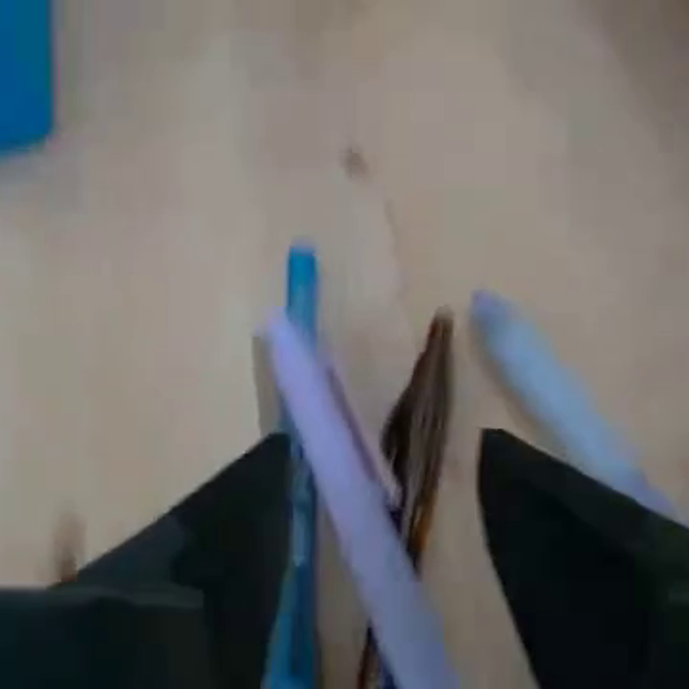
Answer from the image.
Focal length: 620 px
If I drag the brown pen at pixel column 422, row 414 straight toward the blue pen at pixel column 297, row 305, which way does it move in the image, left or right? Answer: left
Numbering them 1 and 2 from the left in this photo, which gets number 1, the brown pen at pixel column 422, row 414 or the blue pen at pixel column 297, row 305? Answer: the blue pen
